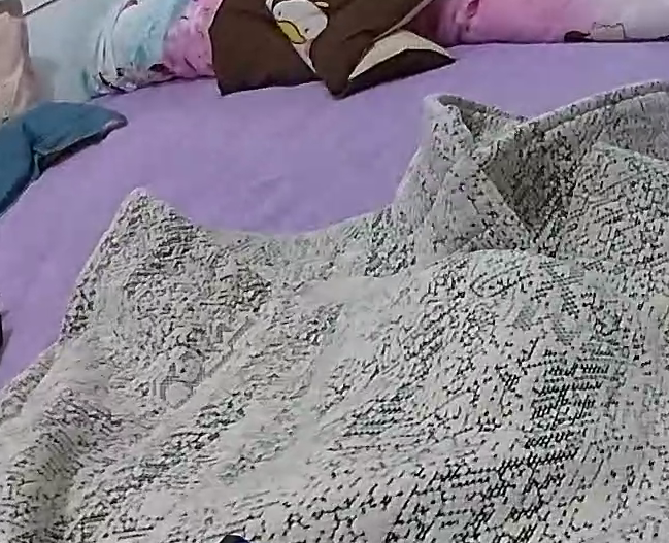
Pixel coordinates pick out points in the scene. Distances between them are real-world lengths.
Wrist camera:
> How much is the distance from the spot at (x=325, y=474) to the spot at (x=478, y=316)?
68 mm or so.
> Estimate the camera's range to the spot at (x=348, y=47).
767 mm from the camera.
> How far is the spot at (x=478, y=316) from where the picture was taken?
I'd estimate 192 mm.
